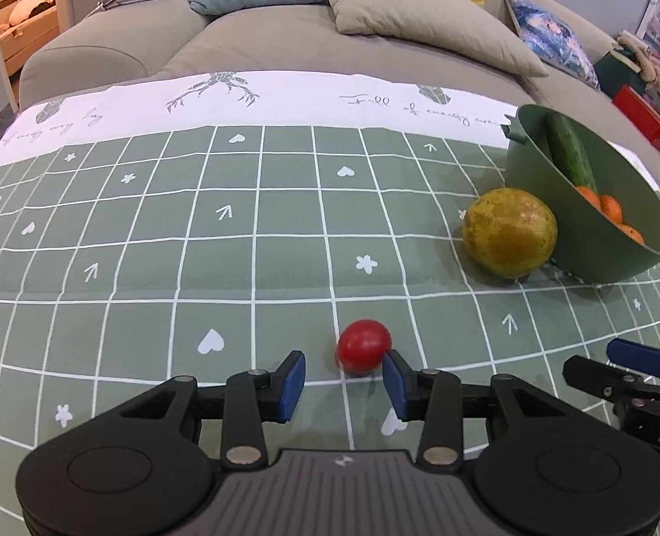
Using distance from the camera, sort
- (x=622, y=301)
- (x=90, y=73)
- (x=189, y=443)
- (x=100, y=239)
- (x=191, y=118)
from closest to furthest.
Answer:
(x=189, y=443) → (x=100, y=239) → (x=622, y=301) → (x=191, y=118) → (x=90, y=73)

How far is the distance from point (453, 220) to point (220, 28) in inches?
25.45

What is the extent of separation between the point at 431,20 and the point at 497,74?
179mm

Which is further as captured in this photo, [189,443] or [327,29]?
[327,29]

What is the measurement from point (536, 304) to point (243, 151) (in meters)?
0.28

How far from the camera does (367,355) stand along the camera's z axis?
0.534ft

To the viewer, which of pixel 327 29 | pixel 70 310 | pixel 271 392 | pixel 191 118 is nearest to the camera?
pixel 271 392

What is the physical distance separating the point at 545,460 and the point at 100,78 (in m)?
0.68

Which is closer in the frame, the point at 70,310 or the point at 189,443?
the point at 189,443

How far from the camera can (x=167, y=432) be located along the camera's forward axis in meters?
0.06

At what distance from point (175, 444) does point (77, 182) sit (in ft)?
1.00

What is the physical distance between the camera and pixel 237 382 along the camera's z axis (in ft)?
0.32

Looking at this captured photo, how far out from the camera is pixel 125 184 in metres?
0.25

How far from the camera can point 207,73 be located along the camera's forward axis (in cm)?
38.6

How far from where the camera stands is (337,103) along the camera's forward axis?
0.36 m

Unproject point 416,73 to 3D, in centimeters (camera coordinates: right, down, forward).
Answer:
(13.4, -31.3, 45.9)

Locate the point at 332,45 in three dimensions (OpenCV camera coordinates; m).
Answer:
(-0.001, -0.383, 0.483)

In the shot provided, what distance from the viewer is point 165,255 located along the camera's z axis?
209 mm

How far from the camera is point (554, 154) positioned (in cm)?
26.8

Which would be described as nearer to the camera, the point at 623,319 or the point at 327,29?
the point at 623,319

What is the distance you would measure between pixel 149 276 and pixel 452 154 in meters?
0.30

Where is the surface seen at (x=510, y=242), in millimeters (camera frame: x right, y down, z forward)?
(114, -17, 190)

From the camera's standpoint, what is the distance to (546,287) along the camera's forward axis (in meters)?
0.23
